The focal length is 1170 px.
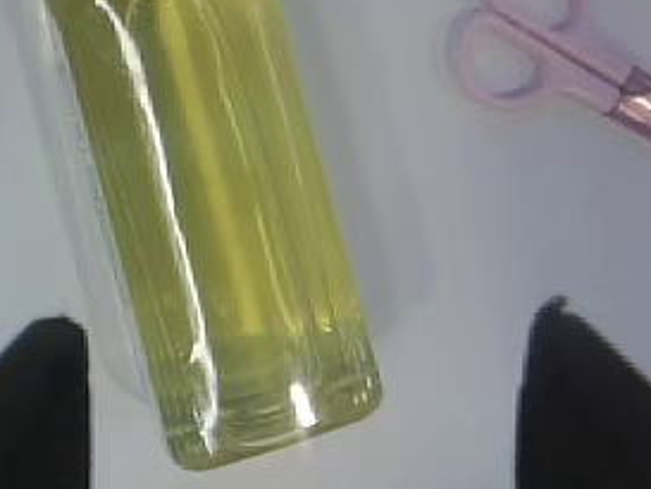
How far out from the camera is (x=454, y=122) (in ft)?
1.206

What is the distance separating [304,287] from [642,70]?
14.3cm

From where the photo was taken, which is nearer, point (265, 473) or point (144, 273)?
point (144, 273)

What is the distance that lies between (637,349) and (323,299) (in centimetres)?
12.4

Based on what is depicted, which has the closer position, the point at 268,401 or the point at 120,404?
the point at 268,401

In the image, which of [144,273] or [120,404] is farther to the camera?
[120,404]

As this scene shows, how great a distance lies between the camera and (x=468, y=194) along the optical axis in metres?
0.371

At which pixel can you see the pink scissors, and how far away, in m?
(621, 84), 0.372 m

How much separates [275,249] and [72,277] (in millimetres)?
78

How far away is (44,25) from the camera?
0.343m

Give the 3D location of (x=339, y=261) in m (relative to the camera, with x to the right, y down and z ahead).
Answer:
(0.004, 0.004, 0.323)

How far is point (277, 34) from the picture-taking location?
316 mm

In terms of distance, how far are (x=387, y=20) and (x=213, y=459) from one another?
143 mm

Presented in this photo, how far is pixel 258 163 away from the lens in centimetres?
30.8

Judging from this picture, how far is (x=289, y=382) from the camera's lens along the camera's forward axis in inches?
11.96

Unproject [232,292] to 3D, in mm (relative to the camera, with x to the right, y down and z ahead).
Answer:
(-24, 12, 300)

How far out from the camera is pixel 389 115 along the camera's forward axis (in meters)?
0.364

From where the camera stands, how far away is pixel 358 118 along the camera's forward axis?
1.189ft
